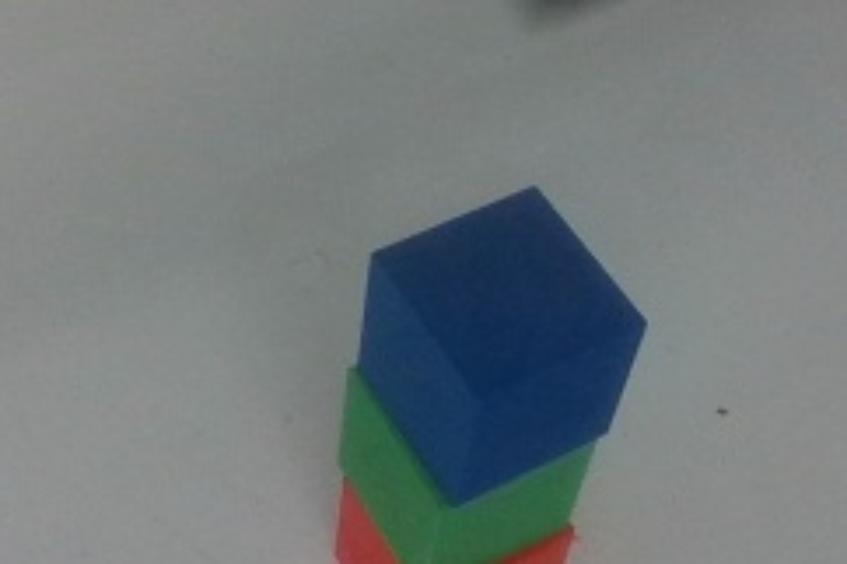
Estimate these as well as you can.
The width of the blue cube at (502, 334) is 2.6 in.
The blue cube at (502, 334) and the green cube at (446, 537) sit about 2.7 in from each other.
